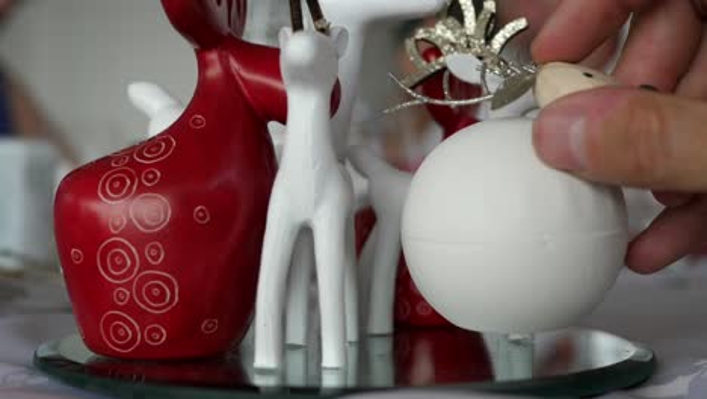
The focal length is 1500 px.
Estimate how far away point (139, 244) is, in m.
0.358
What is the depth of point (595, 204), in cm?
33.6
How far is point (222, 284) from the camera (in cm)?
36.3
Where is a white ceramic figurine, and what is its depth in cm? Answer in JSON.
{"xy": [307, 201], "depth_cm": 35.1}
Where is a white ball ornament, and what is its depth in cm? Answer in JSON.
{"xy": [511, 233], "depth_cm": 32.8}
